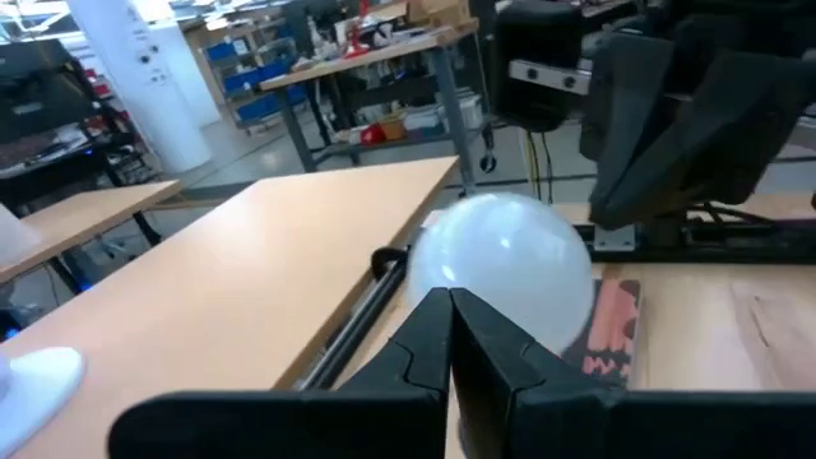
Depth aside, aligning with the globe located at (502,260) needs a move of 0.018 m to the right and 0.004 m up.
